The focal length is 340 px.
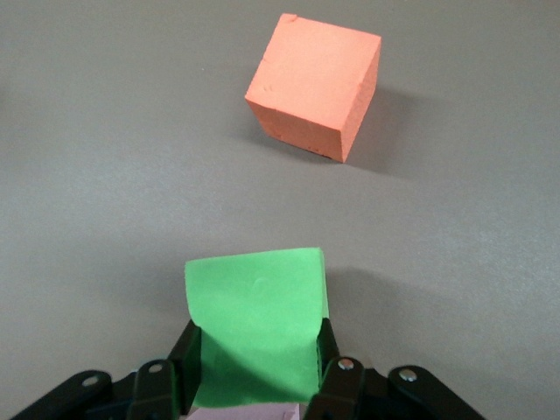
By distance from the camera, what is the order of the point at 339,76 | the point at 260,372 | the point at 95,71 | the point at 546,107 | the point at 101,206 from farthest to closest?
the point at 95,71 > the point at 101,206 > the point at 546,107 > the point at 339,76 > the point at 260,372

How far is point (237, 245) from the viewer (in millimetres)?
245

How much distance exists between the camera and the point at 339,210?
0.765ft

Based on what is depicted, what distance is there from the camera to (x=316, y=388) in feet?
0.43

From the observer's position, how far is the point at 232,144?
0.852 ft

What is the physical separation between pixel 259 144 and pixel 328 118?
8.3 cm

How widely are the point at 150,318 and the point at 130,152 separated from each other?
0.14 metres

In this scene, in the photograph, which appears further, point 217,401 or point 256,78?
point 256,78

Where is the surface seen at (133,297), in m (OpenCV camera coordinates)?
(-0.113, 0.065, 0.257)

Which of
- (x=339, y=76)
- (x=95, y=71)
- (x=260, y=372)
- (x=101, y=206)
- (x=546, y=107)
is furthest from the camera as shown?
(x=95, y=71)

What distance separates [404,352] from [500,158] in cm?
13.8

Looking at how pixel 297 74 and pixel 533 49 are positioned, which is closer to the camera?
pixel 297 74

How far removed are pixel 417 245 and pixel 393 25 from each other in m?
0.16

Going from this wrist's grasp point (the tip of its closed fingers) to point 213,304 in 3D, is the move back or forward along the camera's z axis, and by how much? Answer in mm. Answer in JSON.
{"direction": "back", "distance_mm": 24}

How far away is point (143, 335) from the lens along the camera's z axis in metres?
0.25

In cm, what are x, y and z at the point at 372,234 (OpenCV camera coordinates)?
(6.0, 1.6, 22.6)

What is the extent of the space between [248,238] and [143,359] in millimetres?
118

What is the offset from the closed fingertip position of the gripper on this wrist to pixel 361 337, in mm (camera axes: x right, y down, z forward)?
(62, 21, 53)

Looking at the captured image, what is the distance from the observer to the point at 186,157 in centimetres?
26.7

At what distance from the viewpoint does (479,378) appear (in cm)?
19.8

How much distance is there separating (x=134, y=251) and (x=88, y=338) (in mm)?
75

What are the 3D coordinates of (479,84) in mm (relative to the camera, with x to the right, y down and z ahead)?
(133, -86, 227)

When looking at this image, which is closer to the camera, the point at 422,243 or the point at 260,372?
the point at 260,372

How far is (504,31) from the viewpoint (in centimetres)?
22.9

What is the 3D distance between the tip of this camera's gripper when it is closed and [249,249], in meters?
0.09

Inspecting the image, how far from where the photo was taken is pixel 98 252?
0.27 metres

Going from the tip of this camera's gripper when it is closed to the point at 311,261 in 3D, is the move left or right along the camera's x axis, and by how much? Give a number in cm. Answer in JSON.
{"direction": "right", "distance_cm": 2.2}
